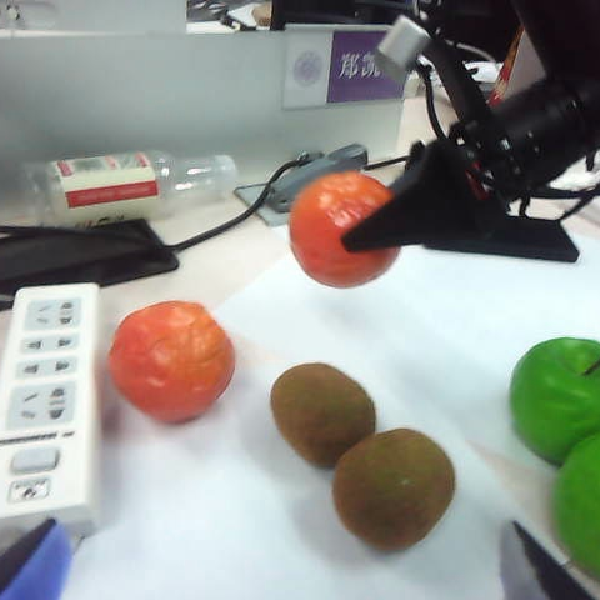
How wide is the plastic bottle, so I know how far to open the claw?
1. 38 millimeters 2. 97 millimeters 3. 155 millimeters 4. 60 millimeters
4.
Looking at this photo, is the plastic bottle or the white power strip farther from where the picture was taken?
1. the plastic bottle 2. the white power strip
1.
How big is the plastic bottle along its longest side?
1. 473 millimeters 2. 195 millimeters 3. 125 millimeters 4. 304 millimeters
2.
